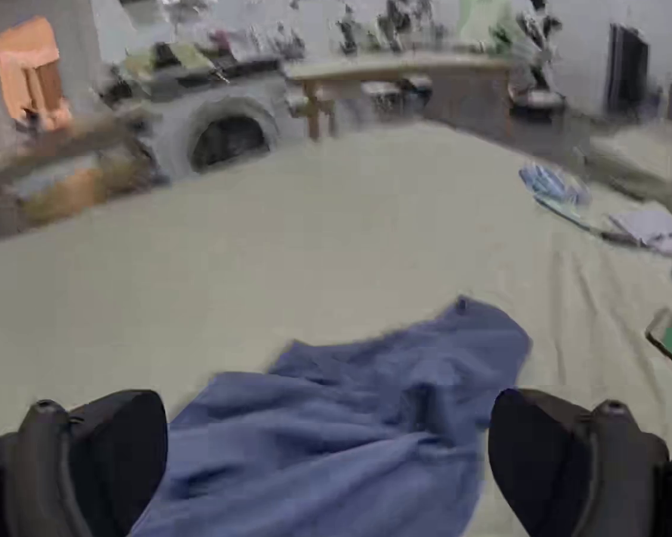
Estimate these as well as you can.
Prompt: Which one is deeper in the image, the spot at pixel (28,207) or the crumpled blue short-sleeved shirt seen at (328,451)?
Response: The spot at pixel (28,207) lies farther out.

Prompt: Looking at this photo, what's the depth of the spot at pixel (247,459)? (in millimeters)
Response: Roughly 271 millimeters from the viewpoint.

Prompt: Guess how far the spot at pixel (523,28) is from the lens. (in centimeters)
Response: About 272.8 centimeters from the camera.

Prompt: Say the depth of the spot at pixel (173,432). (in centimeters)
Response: Close to 28.6 centimeters.

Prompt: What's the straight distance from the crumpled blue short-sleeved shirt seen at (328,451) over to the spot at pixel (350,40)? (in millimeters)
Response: roughly 6981 millimeters

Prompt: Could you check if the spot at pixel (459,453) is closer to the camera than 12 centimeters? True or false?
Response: false

